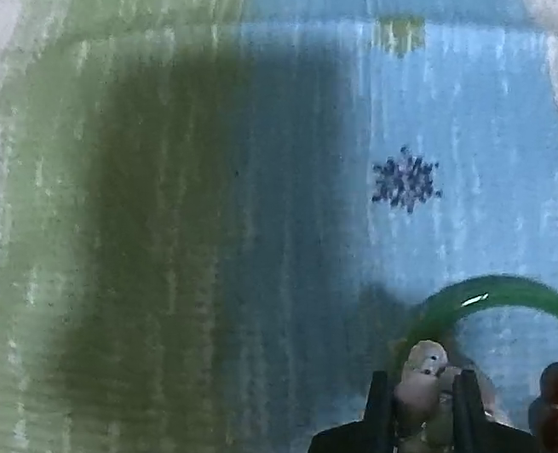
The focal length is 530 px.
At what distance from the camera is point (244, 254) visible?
0.16m

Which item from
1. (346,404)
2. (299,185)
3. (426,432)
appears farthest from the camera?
(299,185)

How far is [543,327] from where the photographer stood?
0.15 m

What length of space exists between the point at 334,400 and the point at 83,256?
0.295 feet

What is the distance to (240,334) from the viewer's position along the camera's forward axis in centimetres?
15.2

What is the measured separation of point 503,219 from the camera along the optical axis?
0.518 ft

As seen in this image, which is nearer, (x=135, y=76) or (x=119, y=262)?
(x=119, y=262)

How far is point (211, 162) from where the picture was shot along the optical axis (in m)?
0.17

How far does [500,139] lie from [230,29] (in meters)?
0.11

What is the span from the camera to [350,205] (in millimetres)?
164

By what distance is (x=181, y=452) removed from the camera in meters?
0.14

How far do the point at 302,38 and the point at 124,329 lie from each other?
0.12 m

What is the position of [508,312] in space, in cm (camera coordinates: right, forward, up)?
(7.0, 14.9, -2.6)

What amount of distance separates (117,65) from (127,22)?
0.87 inches

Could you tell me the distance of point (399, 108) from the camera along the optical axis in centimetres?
17.4

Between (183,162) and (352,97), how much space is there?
2.41 inches

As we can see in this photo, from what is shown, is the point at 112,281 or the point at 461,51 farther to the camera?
the point at 461,51

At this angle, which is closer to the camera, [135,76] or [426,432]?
[426,432]

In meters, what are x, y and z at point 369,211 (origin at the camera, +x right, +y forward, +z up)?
(0.028, 0.163, 0.005)

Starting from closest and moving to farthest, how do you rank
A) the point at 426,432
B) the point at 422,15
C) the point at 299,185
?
the point at 426,432 < the point at 299,185 < the point at 422,15

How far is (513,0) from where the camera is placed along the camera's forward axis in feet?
0.63

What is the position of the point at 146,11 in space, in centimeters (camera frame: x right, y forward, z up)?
(-5.7, 19.6, 8.5)

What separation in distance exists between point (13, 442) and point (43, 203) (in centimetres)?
7.7
